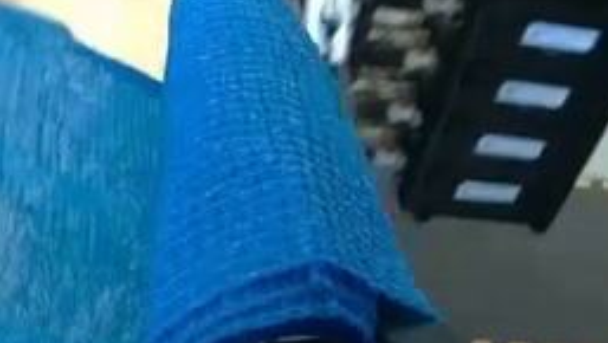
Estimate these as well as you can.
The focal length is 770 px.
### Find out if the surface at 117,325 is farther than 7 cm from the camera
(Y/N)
Y

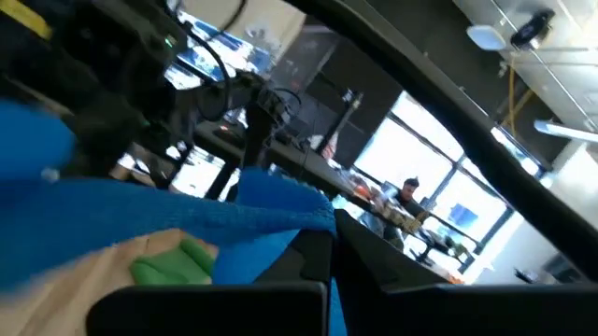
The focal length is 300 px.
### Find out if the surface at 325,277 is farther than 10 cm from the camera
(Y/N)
N

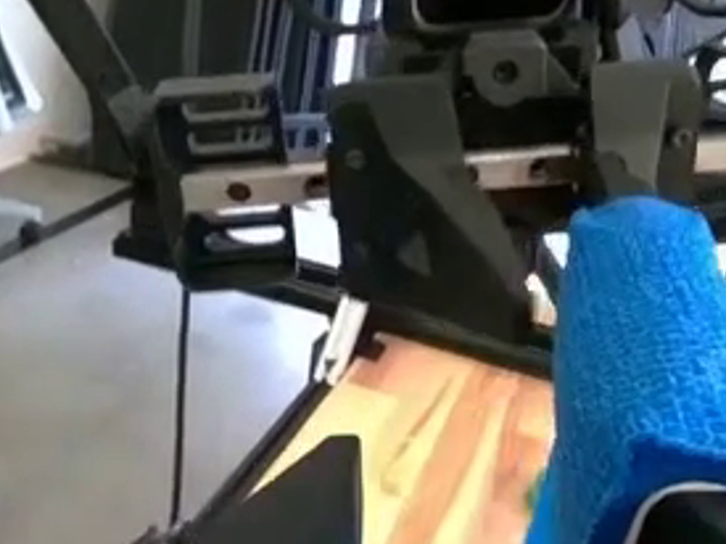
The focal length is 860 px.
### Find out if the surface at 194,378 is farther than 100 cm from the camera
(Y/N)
Y

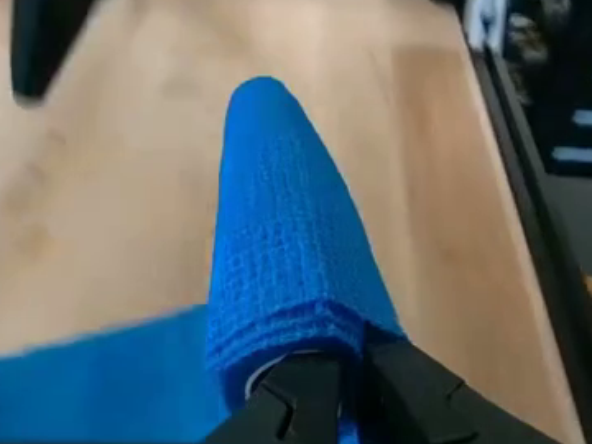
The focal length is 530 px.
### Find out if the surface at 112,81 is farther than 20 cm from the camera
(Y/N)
Y

